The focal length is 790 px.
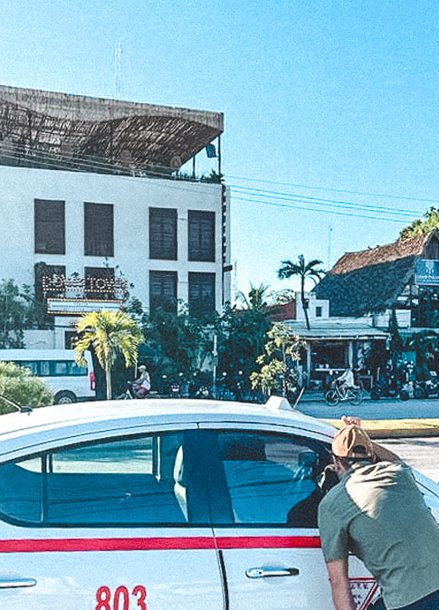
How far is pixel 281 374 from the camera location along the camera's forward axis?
80.3 ft

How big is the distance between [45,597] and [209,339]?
29086 mm

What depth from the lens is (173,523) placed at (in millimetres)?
3239

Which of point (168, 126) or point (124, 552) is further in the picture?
point (168, 126)

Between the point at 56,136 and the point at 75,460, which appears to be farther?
the point at 56,136

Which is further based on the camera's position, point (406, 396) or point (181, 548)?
point (406, 396)

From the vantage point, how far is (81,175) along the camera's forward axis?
121ft

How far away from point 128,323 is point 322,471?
54.0 feet

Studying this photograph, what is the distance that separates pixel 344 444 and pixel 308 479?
0.58 m

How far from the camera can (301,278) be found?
2015 inches

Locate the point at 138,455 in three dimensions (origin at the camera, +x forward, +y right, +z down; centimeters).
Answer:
(349, -36, 67)

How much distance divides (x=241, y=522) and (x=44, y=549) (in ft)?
2.66

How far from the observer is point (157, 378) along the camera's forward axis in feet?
99.4

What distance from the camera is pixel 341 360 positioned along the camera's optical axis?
40334mm

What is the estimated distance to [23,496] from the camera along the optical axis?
10.5 ft

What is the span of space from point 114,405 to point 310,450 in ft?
3.22

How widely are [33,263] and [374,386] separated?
16.2 metres

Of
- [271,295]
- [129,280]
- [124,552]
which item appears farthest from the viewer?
[129,280]

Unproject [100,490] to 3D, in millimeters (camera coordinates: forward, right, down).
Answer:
(3405, -517, 806)

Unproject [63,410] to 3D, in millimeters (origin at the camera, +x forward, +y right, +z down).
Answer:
(3747, -736, 502)

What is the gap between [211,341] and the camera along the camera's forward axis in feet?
105

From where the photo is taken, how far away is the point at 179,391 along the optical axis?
30123 millimetres

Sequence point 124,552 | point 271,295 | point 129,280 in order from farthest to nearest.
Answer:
point 129,280
point 271,295
point 124,552
